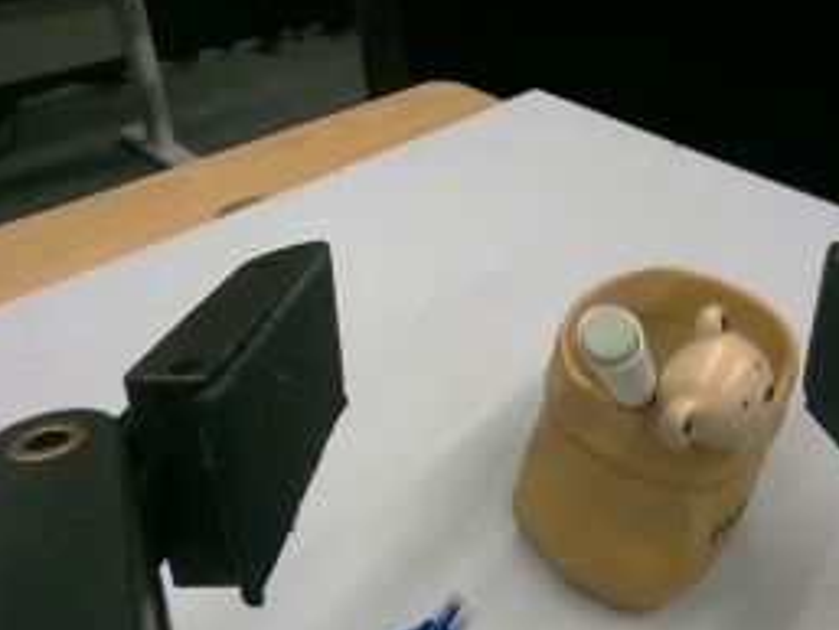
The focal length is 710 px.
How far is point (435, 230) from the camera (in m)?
0.386
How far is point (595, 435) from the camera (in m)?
0.192
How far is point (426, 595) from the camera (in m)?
0.222
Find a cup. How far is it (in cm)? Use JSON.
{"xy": [651, 471], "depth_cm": 18.8}
